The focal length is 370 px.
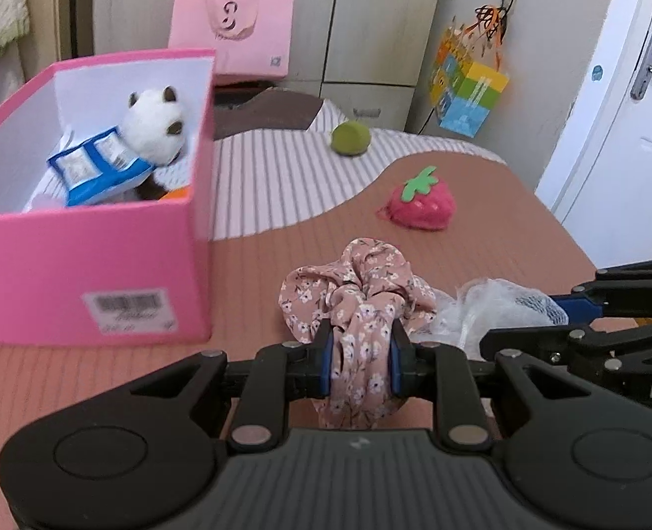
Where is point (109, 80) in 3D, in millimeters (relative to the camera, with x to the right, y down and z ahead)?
(-240, -192, 313)

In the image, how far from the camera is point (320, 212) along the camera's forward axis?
329 mm

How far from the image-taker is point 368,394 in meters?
0.124

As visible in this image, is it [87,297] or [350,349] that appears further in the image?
[87,297]

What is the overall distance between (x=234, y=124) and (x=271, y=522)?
0.526 meters

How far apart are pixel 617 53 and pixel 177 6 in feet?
3.263

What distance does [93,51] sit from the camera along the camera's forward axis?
73.9 centimetres

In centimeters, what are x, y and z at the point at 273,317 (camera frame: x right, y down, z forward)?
(-3.5, 3.4, 24.1)

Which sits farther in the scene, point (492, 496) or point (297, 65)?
point (297, 65)

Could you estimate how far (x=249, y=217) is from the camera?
0.309 meters

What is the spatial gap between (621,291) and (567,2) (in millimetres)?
725

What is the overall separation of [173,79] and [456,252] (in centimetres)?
33.6

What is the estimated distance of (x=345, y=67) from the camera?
1015 mm

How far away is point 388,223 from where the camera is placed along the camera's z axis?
1.096 feet

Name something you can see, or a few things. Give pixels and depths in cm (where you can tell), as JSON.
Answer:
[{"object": "blue packet", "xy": [96, 166], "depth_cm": 26.0}, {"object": "floral scrunchie", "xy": [353, 283]}, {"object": "bed", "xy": [477, 243], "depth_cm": 33.2}, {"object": "pink box", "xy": [81, 253], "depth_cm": 14.3}, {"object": "plush panda", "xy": [155, 124], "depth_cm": 30.6}, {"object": "strawberry plush", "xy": [420, 206], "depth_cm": 32.0}]

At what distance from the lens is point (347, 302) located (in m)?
0.143

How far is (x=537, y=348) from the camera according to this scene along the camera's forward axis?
0.449ft

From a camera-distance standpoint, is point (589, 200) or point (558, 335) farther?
point (589, 200)
